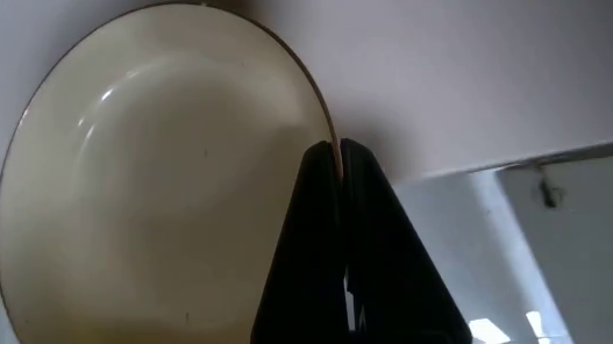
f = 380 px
From the spot at pixel x=192, y=152, how far is the spot at pixel x=539, y=331? [inches]
Answer: Best guess: 21.2 inches.
Say how far the spot at pixel x=477, y=235 is from the spot at pixel x=183, y=172. [inches]
Answer: They're about 18.5 inches apart.
Using depth, how far is the spot at pixel x=77, y=84 from the spot at pixel x=558, y=27? [inches]
Answer: I get 7.9 inches.
Depth of the spot at pixel x=477, y=235 from the viewer? [inches]
Answer: Roughly 20.6 inches.
Please tell me the depth of the spot at pixel x=247, y=200 as seen from the camera. [inches]
Answer: About 6.1 inches from the camera.
